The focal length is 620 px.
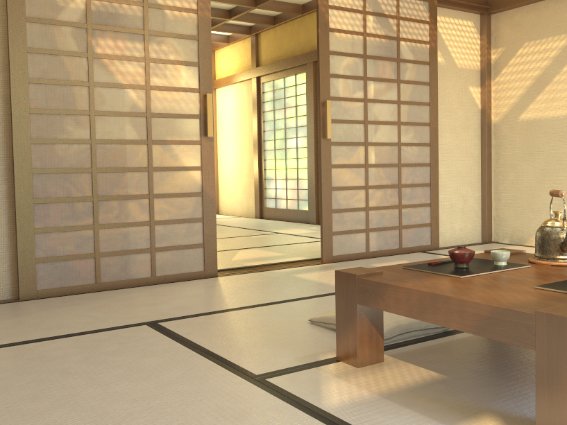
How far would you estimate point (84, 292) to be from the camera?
3.87 metres

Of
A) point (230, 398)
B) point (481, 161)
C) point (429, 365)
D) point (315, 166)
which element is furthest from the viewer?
point (315, 166)

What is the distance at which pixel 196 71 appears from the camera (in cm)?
425

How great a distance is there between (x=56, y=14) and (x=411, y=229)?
3.33 metres

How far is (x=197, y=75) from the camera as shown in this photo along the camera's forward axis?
4.25m

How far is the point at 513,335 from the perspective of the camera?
5.59 ft

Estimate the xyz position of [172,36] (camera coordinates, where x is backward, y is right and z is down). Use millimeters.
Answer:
(-4134, -750, -1190)

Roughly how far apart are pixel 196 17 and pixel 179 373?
2761 millimetres

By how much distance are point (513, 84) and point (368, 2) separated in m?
1.73

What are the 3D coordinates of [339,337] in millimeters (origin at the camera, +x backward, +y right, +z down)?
(-2373, 213, 479)

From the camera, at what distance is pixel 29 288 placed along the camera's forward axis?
12.2ft

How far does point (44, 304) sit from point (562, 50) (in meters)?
4.66

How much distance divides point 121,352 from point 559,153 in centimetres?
440

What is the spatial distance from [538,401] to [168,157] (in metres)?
3.04

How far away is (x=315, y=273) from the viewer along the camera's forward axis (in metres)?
4.41

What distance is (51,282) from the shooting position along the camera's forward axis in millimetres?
3789

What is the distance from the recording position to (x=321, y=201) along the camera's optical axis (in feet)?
16.0

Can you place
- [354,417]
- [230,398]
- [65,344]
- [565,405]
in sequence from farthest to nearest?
[65,344] → [230,398] → [354,417] → [565,405]

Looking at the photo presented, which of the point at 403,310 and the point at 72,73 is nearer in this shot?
the point at 403,310

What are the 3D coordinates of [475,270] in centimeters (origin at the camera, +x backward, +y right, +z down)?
(-232, 72, 22)

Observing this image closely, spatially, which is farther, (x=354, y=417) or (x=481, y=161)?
(x=481, y=161)

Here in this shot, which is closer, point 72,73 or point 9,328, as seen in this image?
point 9,328

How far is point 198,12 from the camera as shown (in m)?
4.22
